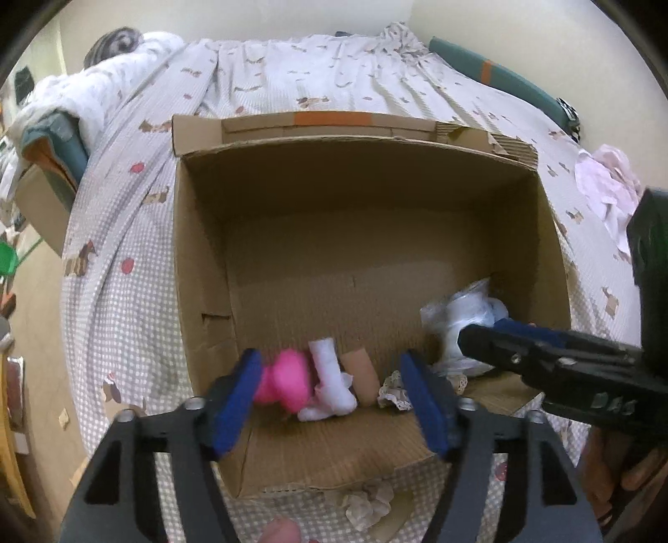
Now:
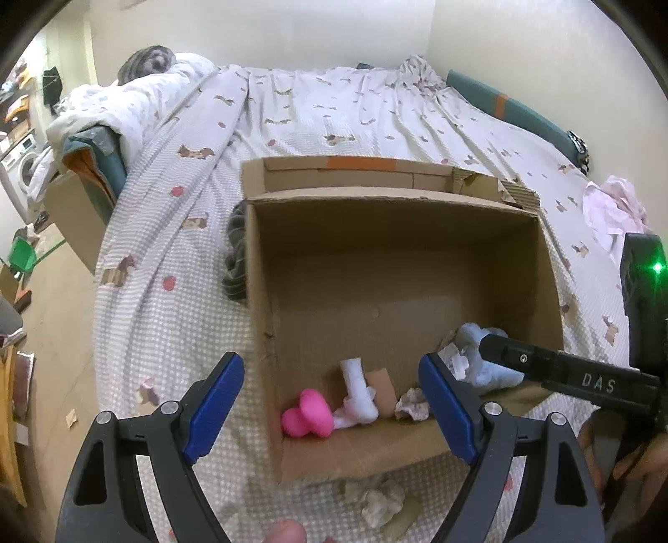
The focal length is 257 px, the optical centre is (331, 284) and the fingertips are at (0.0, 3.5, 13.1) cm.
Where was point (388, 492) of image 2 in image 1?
[374, 493]
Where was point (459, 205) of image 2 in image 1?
[445, 150]
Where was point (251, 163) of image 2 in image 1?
[192, 119]
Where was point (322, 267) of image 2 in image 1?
[286, 232]
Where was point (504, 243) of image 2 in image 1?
[498, 201]
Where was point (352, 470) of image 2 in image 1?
[324, 479]
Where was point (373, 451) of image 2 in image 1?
[350, 453]
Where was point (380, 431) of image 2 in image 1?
[360, 424]
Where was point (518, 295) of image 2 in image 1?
[517, 260]
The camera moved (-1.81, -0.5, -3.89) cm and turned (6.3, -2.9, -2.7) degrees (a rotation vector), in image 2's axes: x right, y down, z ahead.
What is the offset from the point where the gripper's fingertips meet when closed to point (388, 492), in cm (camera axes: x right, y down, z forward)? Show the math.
In image 1: (374, 493)
Lens distortion: significant, but it mostly cancels in the depth
Corrected for the turn = (374, 493) rotated by (-6.3, 2.9, 2.7) degrees = (381, 550)
Parallax in y = 550 − 492 = 58 px
Pixels from centre = 550 − 284 = 266 px
Depth = (focal length × move down − pixels from centre × move ahead) ÷ parallax = (257 × (-0.5) − 266 × (-3.89)) ÷ 58 = (-128.5 − (-1034.74)) ÷ 58 = 906.24 ÷ 58 = 15.6 cm
Right of the camera ≈ 4.7 cm
Down from the camera ≈ 17.1 cm
Offset = (right, down, depth) − fingertips = (4.7, 17.1, 15.6) − (0.0, 3.5, 13.1) = (4.7, 13.6, 2.5) cm
Between the fingers? no
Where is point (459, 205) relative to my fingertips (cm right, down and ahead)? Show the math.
In image 1: (445, 150)
Lens distortion: too large to triangulate
Depth by eye ≈ 18.3 cm
Right of the camera ≈ 10.4 cm
Down from the camera ≈ -6.4 cm
Offset = (right, down, depth) − fingertips = (10.4, -6.4, 18.3) − (0.0, 3.5, 13.1) = (10.4, -9.9, 5.2) cm
Between the fingers? no
